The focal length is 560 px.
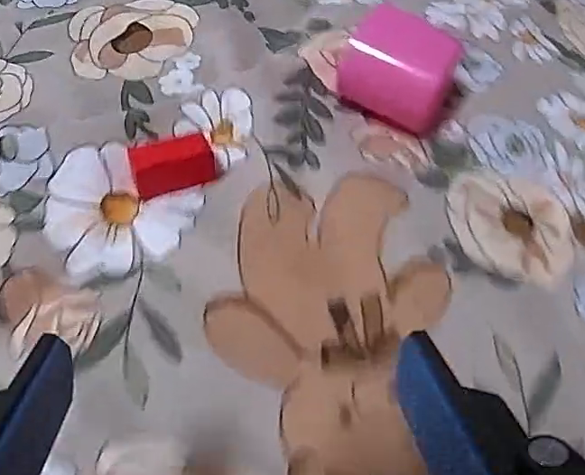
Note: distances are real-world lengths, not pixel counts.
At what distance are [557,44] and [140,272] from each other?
13.71 inches

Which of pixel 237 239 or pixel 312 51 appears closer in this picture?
pixel 237 239

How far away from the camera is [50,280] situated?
0.706 feet

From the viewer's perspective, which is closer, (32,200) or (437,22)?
(32,200)

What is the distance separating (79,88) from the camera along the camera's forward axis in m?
0.286

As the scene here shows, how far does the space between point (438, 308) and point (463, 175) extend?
0.270ft

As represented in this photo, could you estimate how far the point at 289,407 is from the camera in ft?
0.644

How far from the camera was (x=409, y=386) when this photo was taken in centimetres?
11.5

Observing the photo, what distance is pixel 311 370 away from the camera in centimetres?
20.6

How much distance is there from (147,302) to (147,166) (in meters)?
0.066

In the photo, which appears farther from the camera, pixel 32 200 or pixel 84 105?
pixel 84 105

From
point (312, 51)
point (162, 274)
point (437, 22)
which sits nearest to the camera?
point (162, 274)

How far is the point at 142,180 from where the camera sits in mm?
247

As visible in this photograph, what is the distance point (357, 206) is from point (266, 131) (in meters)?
0.064

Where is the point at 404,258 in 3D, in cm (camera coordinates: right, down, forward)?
(5.0, 1.0, 24.1)

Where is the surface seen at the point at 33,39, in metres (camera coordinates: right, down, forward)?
(-0.163, -0.126, 0.309)

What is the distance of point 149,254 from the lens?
23.0cm

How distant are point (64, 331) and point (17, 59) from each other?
189 millimetres

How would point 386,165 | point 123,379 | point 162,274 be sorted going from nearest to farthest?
1. point 123,379
2. point 162,274
3. point 386,165

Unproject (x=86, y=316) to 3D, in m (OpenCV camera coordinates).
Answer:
(-0.081, 0.032, 0.208)

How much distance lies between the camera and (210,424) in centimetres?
18.9

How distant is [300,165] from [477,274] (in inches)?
3.91

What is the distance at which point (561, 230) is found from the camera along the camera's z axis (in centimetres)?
26.0
